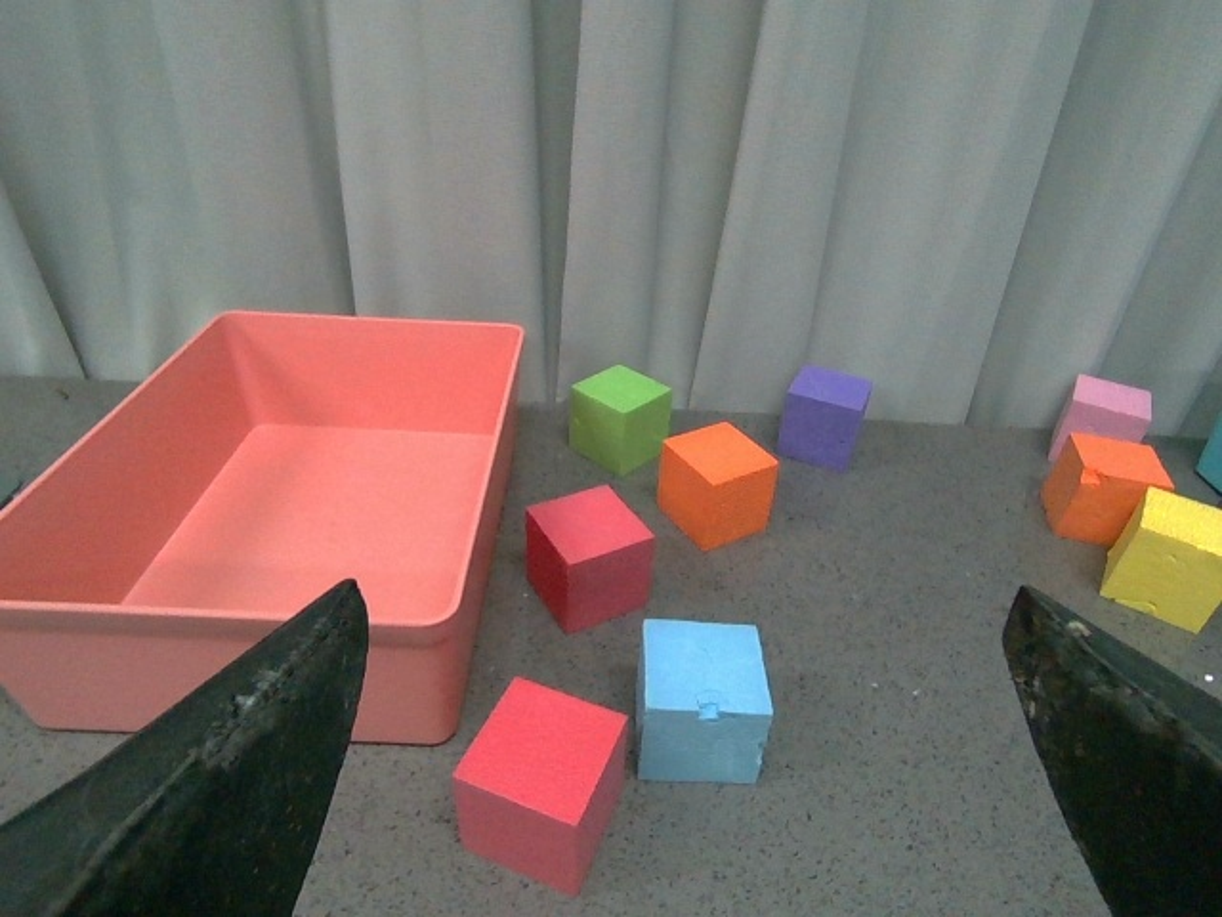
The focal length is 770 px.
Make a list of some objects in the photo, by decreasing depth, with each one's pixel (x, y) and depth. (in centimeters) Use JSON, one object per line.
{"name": "light blue cube", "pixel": [1209, 465], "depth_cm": 66.4}
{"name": "pink cube", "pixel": [1095, 405], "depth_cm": 62.7}
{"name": "purple cube", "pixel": [823, 411], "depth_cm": 62.0}
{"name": "pink plastic bin", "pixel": [273, 461], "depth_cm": 60.8}
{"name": "gray curtain", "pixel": [965, 209], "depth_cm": 60.3}
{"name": "green cube", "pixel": [619, 417], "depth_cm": 59.3}
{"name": "orange cube", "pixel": [1095, 484], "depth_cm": 54.8}
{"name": "orange cube", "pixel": [716, 484], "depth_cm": 51.3}
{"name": "yellow cube", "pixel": [1165, 562], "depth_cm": 49.7}
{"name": "pink cube", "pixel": [589, 556], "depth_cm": 44.5}
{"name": "light blue cube", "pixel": [705, 713], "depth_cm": 36.1}
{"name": "pink cube", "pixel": [537, 791], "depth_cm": 31.8}

